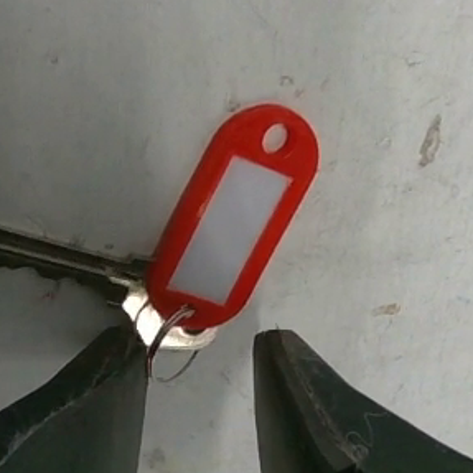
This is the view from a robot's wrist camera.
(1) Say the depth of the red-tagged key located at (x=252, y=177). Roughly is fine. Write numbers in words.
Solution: five inches
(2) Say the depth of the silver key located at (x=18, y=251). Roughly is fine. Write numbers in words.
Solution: five inches
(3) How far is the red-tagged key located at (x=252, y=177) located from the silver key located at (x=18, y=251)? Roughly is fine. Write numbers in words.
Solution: two inches
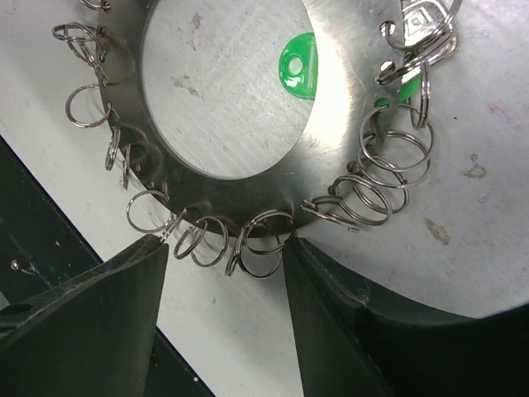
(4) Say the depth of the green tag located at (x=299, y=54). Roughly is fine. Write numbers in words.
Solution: five inches
